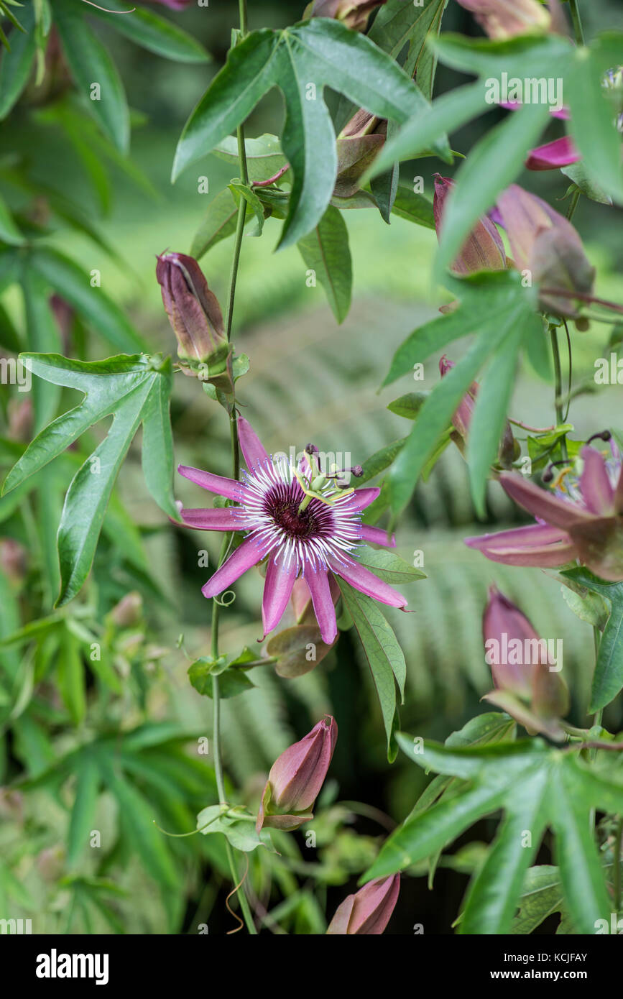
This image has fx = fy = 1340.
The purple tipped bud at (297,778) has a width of 21 mm.
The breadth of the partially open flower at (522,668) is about 31 mm.
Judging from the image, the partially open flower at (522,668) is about 56 mm long.
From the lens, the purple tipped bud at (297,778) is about 519 mm away.
